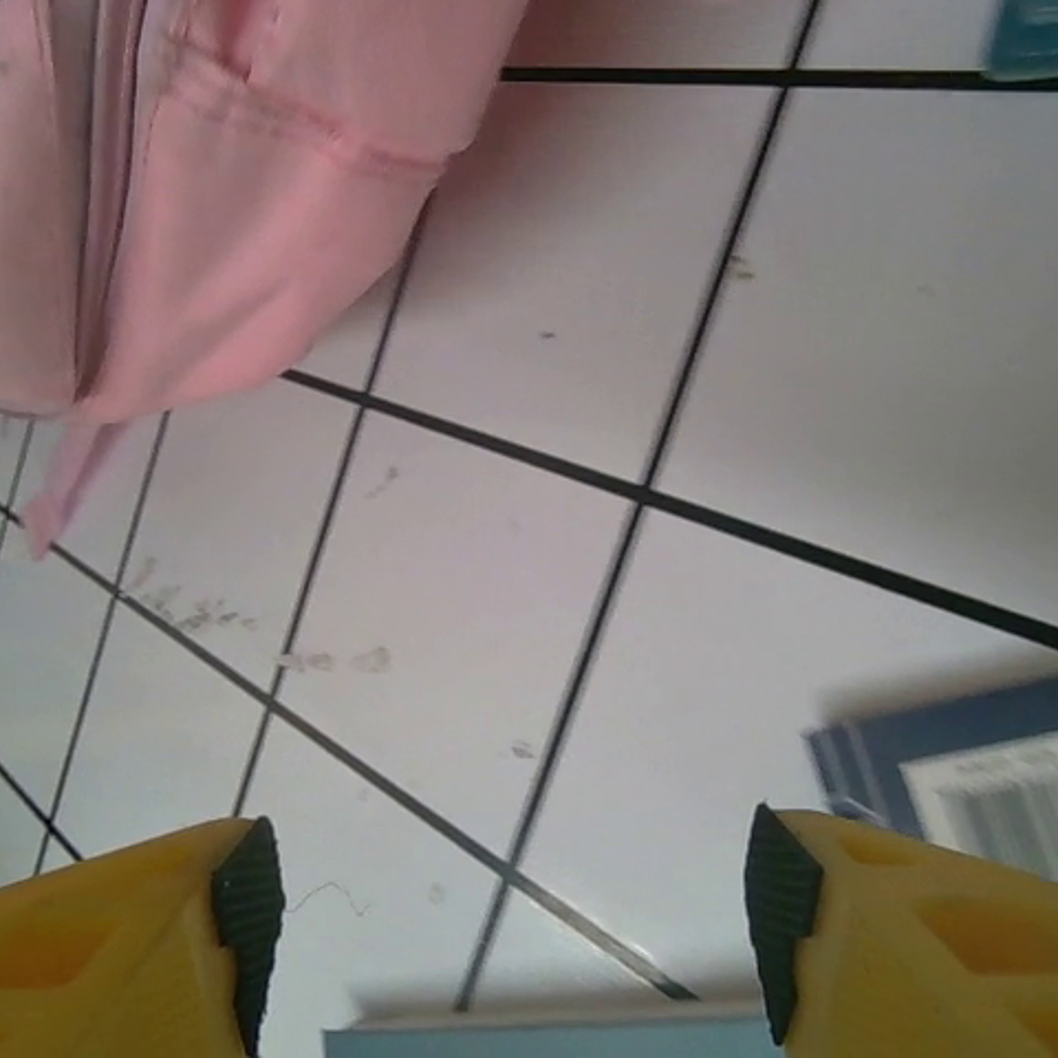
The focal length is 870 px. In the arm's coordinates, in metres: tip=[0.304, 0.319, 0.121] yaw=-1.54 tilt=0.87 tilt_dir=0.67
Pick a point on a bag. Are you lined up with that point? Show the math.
Bag: at (186, 199)
Where the gripper would land if it went straight down: (813, 784)
Offset right in the image ≈ -0.084 m
Offset up in the image ≈ 0.119 m
Image right, in the arm's axes = (cos(yaw), sin(yaw)) = (cos(-1.54), sin(-1.54)) = (0.031, -1.000)
Image up, in the arm's axes = (-sin(yaw), cos(yaw)) = (1.000, 0.031)
Move = offset right × image right + offset up × image up = -0.084 × (0.031, -1.000) + 0.119 × (1.000, 0.031) = (0.116, 0.088) m
Target = tip + move = (0.304, 0.319) + (0.116, 0.088) = (0.420, 0.407) m
Distance to move = √(0.116² + 0.088²) = 0.146 m
Lined up (within 0.02 m)? 0.146 ≥ 0.02, so no
